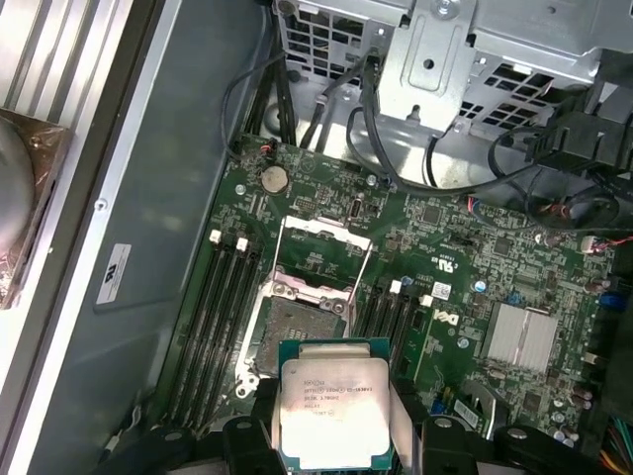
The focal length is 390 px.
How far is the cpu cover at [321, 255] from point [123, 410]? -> approx 0.172 m
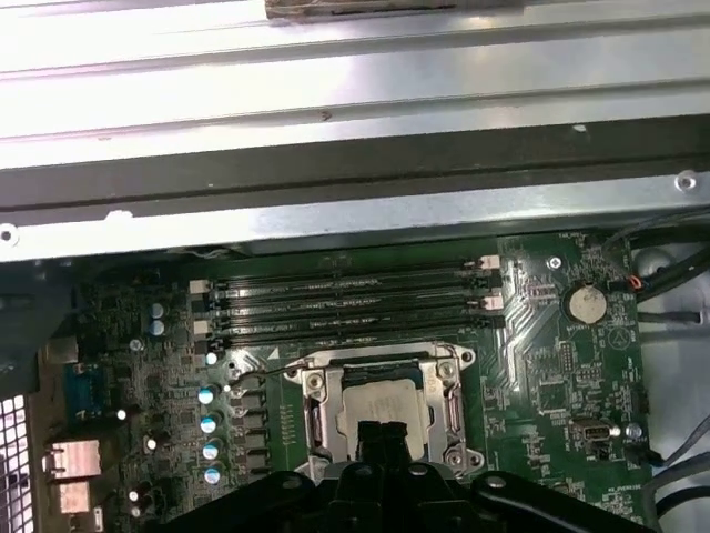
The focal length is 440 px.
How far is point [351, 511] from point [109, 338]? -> approx 0.193 m
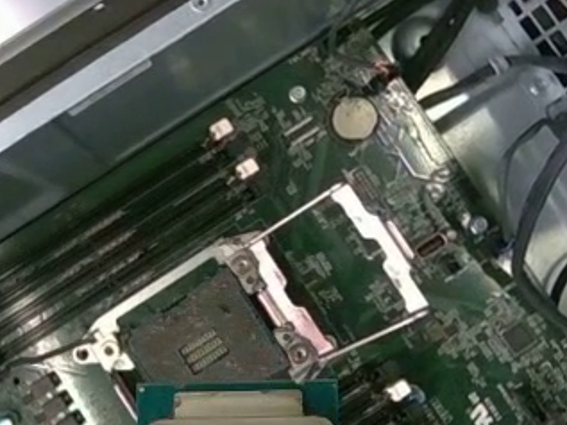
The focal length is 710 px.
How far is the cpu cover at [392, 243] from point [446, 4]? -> approx 0.140 m
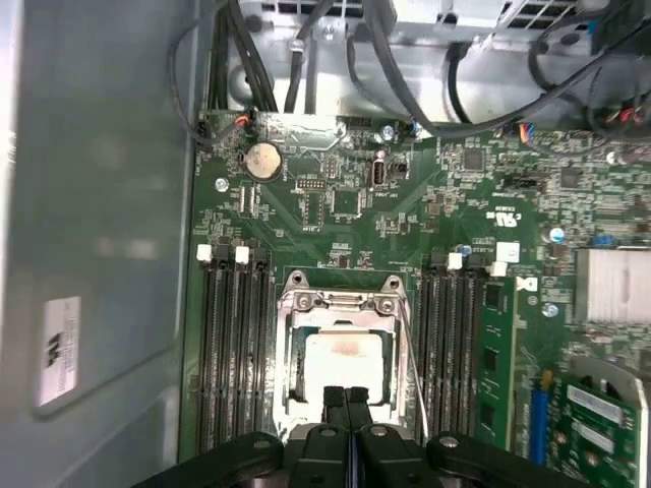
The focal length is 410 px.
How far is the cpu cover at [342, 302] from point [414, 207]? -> approx 0.069 m
